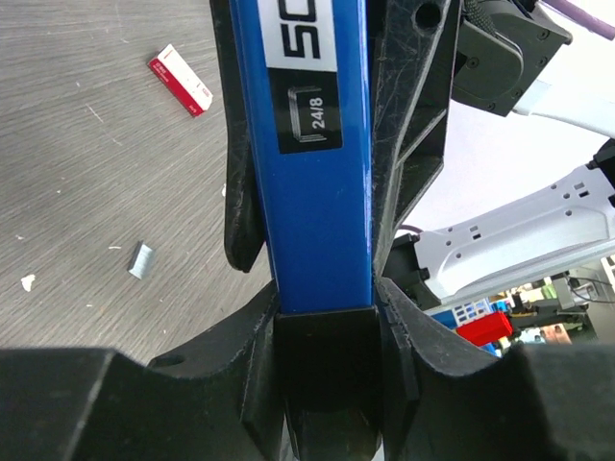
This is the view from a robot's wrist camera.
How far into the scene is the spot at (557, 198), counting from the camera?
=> 38 cm from the camera.
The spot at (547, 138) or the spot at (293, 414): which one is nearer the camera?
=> I'd say the spot at (293, 414).
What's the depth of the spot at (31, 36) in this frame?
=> The depth is 32 cm.
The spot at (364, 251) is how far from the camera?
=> Roughly 10 cm from the viewpoint.
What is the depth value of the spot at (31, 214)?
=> That's 27 cm.
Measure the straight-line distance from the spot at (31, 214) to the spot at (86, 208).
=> approx 4 cm
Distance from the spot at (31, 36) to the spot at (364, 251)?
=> Somewhere around 34 cm.
